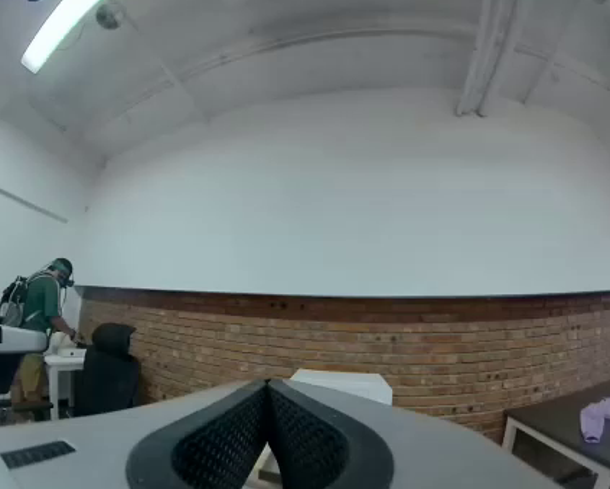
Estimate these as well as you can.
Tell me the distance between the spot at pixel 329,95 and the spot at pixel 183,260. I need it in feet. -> ~6.0 feet.
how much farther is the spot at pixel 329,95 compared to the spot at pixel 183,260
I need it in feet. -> ~1.2 feet.
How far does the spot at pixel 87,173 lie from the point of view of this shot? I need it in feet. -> ~6.6 feet.
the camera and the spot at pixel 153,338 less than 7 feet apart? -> Yes.
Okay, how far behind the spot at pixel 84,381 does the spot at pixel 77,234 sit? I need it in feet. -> ~3.6 feet.
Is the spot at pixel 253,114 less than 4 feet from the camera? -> No.
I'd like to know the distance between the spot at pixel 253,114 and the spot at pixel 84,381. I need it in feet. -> ~7.9 feet.
